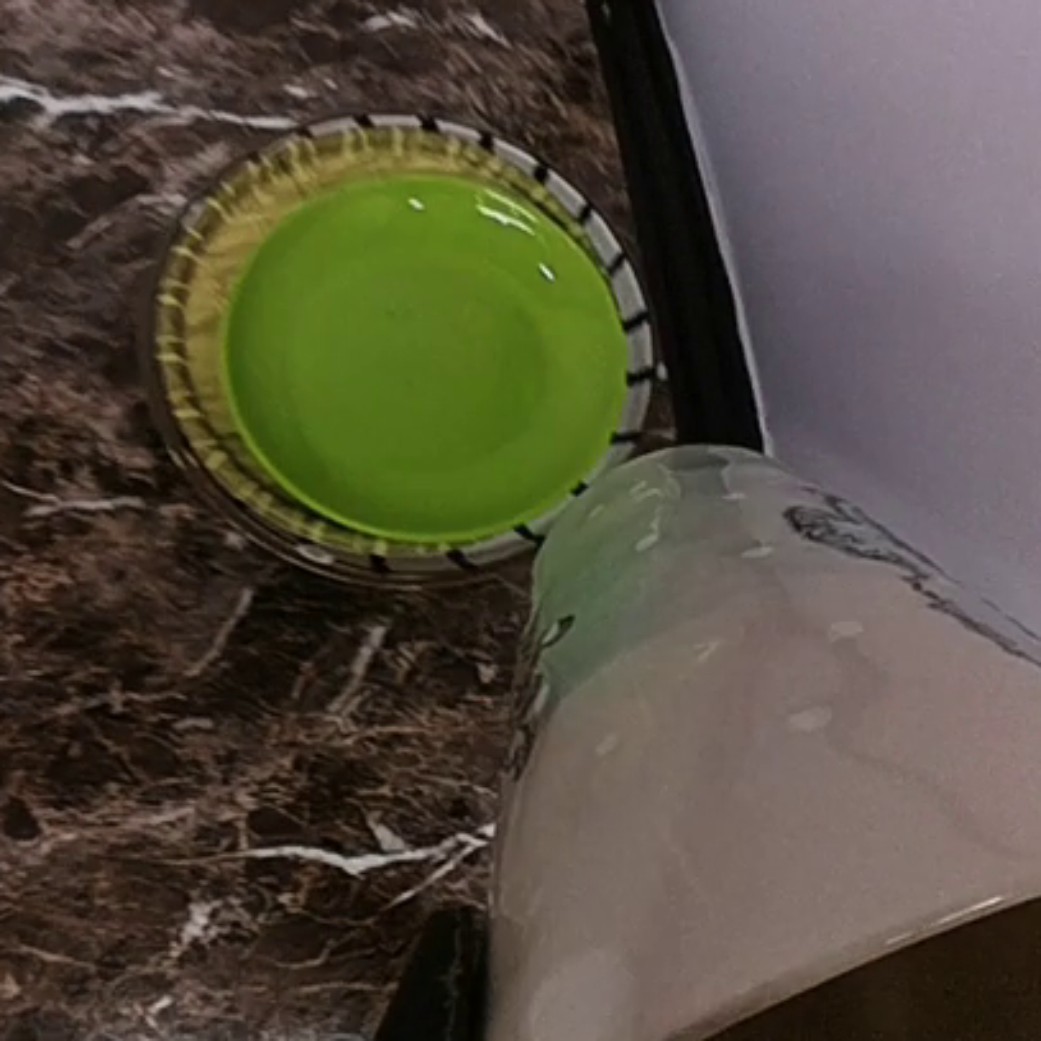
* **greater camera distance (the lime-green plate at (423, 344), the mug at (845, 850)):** The lime-green plate.
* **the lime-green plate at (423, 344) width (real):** 15 cm.
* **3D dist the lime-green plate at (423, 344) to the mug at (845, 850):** 29 cm.
